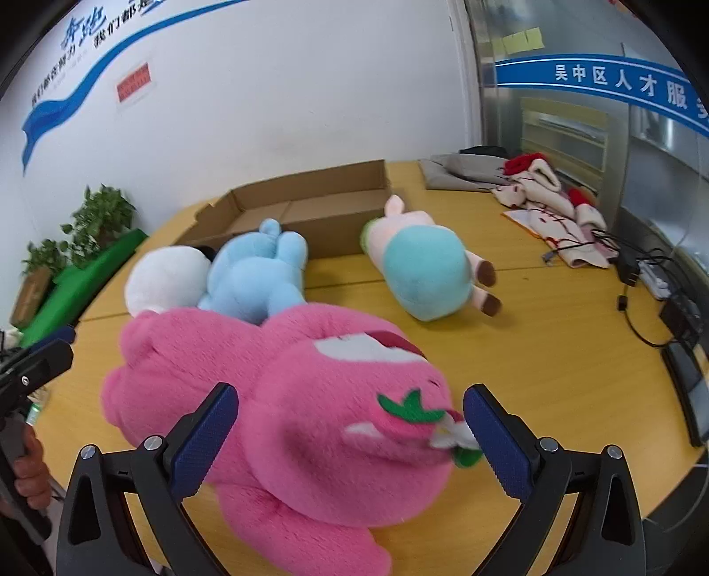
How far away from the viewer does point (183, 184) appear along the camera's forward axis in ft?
3.357

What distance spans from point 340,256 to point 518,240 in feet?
1.102

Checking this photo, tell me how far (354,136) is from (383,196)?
1.716 ft

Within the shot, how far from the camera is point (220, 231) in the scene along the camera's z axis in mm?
588

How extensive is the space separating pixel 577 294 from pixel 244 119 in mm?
1212

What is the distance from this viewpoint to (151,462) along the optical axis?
52 millimetres

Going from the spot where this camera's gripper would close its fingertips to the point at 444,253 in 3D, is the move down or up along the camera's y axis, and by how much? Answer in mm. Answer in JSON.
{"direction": "up", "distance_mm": 90}

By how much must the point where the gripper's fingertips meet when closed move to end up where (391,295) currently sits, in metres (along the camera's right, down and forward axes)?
(0.053, -0.050, 0.236)

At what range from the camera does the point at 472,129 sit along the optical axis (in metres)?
0.895

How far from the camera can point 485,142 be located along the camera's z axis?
0.911 metres

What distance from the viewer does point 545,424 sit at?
197 mm

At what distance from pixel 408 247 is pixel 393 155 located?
0.914 meters

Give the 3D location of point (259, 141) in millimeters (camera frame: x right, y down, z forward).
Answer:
(-382, -678, 937)

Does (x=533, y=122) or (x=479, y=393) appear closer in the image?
(x=479, y=393)

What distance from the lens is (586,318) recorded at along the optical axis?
10.86 inches

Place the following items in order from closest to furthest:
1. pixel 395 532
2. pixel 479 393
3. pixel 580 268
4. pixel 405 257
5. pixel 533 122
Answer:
pixel 479 393, pixel 395 532, pixel 405 257, pixel 580 268, pixel 533 122

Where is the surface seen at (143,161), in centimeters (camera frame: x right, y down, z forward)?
(-101.4, -70.5, 90.0)

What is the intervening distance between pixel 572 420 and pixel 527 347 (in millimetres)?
106

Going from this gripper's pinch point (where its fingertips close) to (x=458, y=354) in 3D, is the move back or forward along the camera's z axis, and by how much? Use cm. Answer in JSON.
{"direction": "forward", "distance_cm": 15.3}

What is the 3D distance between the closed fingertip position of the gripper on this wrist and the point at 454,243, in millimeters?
205

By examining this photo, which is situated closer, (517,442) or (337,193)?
(517,442)

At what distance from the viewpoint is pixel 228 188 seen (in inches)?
41.96

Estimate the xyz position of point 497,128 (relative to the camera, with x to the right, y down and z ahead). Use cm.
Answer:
(61.4, -74.5, 84.6)

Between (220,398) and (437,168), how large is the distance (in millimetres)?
795

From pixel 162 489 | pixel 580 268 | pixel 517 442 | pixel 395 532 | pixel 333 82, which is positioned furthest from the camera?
pixel 333 82

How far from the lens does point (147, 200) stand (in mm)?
1045

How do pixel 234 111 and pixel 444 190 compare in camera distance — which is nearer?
pixel 444 190
